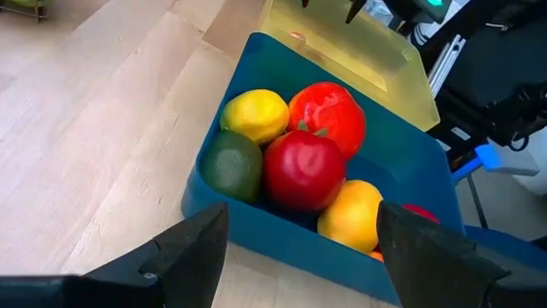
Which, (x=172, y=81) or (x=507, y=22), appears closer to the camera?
(x=172, y=81)

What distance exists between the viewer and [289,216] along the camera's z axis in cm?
27.9

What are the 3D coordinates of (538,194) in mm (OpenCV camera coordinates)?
(2171, 328, 2539)

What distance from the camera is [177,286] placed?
0.201ft

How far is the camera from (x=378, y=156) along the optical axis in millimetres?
385

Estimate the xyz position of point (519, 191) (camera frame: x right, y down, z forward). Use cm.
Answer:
(187.3, 28.3, 236.7)

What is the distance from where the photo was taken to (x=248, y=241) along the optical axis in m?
0.231

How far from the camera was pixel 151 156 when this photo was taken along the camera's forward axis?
0.250 meters

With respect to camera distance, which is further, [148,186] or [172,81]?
[172,81]

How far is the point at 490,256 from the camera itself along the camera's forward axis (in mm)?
69

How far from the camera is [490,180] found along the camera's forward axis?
7.314 ft

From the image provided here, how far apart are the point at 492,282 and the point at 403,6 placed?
82.2 centimetres

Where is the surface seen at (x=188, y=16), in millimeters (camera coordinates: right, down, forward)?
(-98, -158, 365)

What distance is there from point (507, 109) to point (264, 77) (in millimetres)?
527

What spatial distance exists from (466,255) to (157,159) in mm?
227

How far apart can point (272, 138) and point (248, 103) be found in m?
0.037

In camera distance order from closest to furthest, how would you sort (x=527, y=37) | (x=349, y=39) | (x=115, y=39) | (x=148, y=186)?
(x=148, y=186) < (x=115, y=39) < (x=349, y=39) < (x=527, y=37)

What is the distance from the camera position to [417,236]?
0.285 feet

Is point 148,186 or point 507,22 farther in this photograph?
point 507,22

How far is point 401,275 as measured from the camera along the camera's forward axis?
97 millimetres

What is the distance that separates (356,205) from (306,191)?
5.0cm

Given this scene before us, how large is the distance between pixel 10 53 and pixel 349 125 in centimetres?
27.7

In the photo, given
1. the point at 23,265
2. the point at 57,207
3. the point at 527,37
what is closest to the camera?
the point at 23,265
